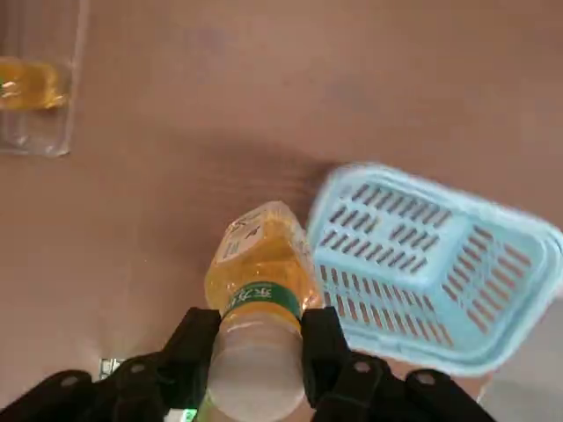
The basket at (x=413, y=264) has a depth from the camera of 24.0 inches.
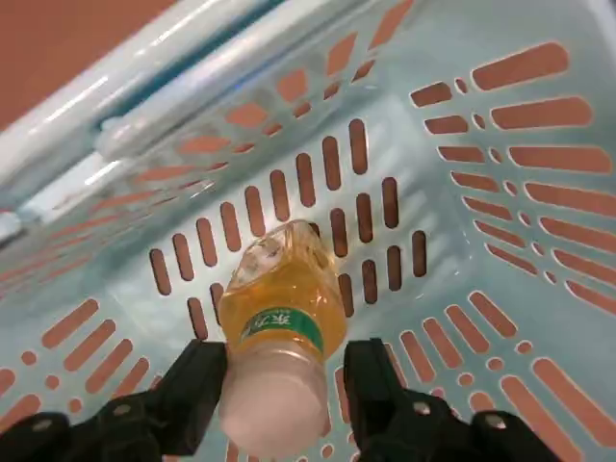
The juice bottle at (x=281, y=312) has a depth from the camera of 6.5 inches.
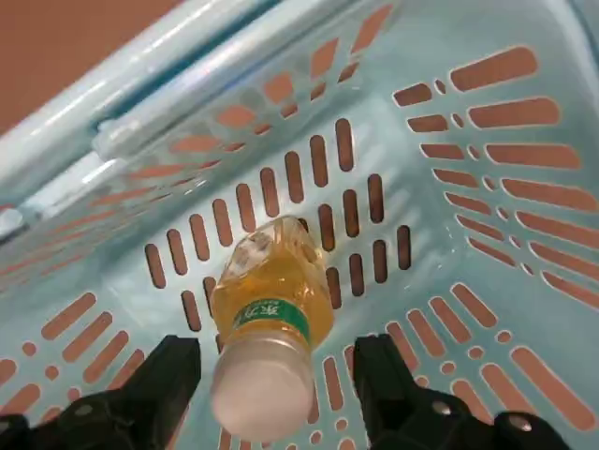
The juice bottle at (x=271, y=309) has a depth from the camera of 6.5 inches.
